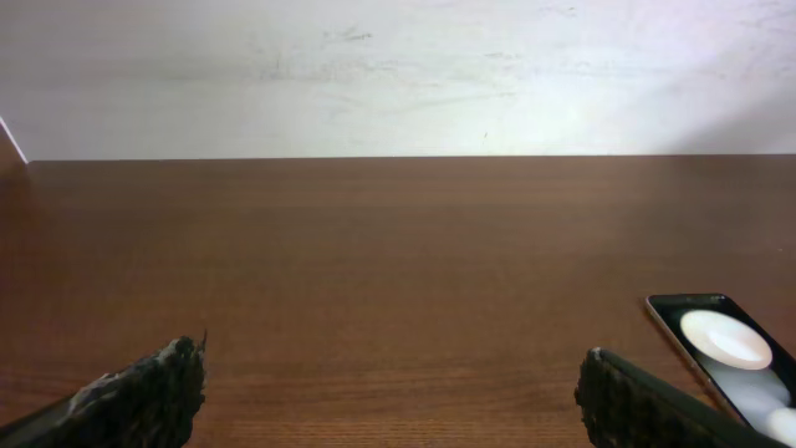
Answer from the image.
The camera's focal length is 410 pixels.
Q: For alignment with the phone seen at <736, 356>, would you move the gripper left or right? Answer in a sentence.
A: To line up with the phone seen at <736, 356>, the gripper must shift right.
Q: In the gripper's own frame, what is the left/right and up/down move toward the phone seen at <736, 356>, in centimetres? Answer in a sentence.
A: The alignment correction needed for the phone seen at <736, 356> in the gripper frame is 24.7 centimetres to the right and 14.2 centimetres down.
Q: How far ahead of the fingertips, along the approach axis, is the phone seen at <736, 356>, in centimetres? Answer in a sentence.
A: In the gripper's forward direction, the gap from the tips to the phone seen at <736, 356> measures 15.0 centimetres.
